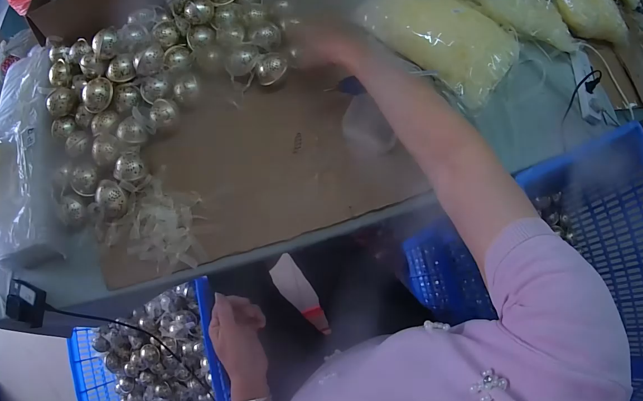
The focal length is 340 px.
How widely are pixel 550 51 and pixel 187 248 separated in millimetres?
817

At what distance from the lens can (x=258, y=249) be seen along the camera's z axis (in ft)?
1.601

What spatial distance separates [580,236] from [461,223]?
2.533ft

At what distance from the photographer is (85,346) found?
78.4 centimetres

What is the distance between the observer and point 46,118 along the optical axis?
17.44 inches

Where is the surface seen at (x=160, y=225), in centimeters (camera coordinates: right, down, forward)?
(-23.2, 3.7, 45.7)

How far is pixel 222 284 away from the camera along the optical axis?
26.12 inches

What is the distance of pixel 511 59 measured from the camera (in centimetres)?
55.5

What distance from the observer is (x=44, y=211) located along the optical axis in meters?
0.413

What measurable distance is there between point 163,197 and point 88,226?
0.157 metres

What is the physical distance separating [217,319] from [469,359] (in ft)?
1.034

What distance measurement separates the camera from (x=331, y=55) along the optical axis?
43.3 centimetres

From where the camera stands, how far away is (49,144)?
0.456 metres

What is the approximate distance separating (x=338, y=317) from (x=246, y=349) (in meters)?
0.261

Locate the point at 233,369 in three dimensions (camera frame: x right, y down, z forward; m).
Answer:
(-0.110, 0.219, 0.393)

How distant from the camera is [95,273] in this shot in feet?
1.488

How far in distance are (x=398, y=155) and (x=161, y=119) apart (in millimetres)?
360

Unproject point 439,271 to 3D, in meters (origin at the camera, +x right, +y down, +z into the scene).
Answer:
(0.322, 0.192, 0.885)
